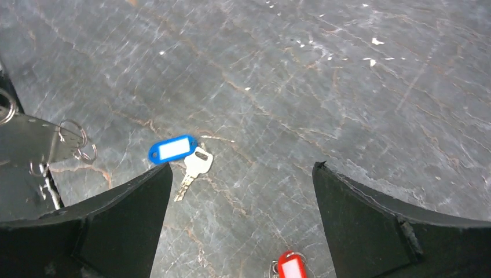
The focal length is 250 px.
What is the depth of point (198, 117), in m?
0.250
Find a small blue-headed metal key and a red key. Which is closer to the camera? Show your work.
Small blue-headed metal key: at (171, 150), depth ≈ 24.1 cm
Red key: at (292, 259), depth ≈ 20.3 cm
Depths: 20.3 < 24.1
Answer: red key
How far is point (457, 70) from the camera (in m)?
0.240
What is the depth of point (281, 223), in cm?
21.7
